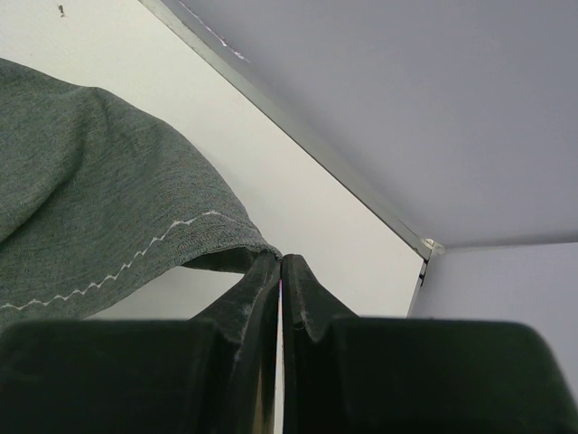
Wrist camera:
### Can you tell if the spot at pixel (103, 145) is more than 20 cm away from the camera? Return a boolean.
true

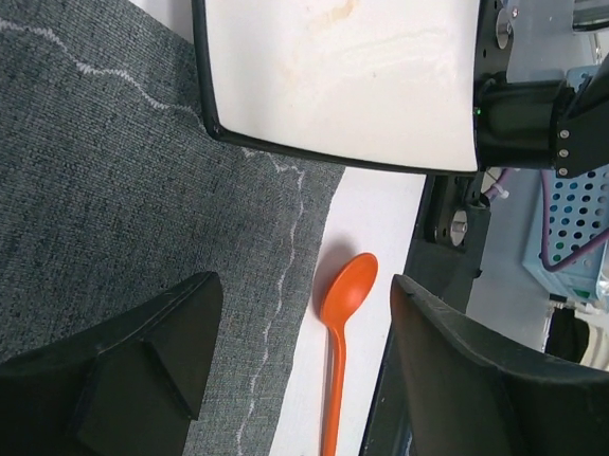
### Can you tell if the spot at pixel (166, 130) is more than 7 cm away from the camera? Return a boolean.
true

